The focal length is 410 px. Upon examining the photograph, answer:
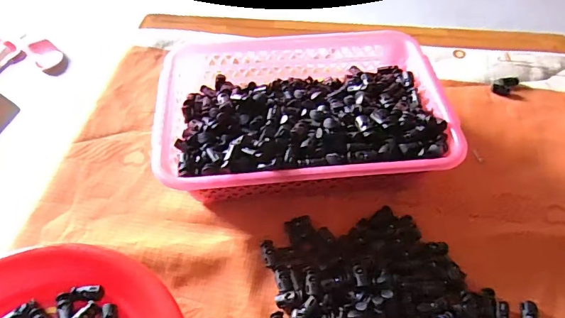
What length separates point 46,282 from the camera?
1.192ft

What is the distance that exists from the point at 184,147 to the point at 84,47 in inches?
48.03

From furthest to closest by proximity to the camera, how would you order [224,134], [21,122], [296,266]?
[21,122]
[224,134]
[296,266]

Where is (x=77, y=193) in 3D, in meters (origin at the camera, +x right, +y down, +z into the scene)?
(-0.230, 0.039, 0.459)

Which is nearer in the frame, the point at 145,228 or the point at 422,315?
the point at 422,315

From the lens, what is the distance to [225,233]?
0.423 m

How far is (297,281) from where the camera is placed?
0.385 metres

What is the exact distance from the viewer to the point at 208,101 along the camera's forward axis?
0.478 m

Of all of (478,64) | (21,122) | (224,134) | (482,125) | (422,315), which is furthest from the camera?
(21,122)

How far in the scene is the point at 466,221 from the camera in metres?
0.434

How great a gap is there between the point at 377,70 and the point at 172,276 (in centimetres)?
35.0

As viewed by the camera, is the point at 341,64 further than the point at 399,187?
Yes

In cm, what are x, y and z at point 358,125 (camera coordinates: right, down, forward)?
(7.6, -3.4, 41.0)

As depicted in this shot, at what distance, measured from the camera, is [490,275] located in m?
0.396

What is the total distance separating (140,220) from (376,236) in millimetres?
248

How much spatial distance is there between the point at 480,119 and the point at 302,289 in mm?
323

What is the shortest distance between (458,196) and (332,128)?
16.6 centimetres

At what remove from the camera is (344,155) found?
0.394 meters

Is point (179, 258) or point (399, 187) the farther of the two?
point (399, 187)

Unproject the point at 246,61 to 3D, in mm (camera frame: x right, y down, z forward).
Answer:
(-46, -125, 522)

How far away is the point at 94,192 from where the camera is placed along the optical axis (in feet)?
1.513

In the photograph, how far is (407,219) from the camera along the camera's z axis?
1.409ft

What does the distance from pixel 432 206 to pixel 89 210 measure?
1.222 feet
